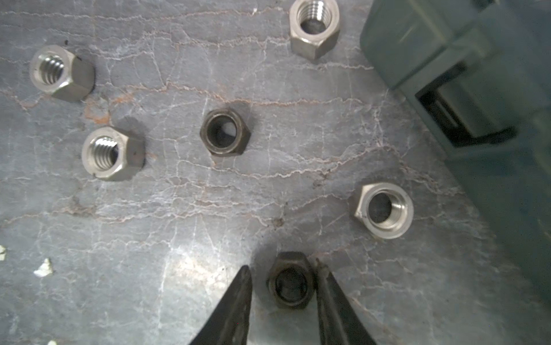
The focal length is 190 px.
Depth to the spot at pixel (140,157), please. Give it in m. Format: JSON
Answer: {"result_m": 0.104}
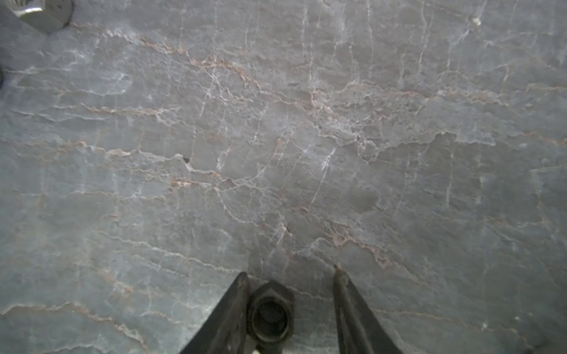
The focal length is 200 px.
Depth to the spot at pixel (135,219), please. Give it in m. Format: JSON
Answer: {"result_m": 0.103}
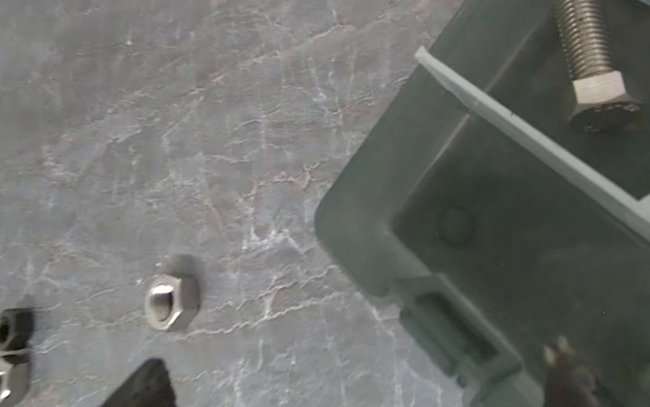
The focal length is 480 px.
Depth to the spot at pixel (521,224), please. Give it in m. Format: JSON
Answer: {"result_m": 0.175}
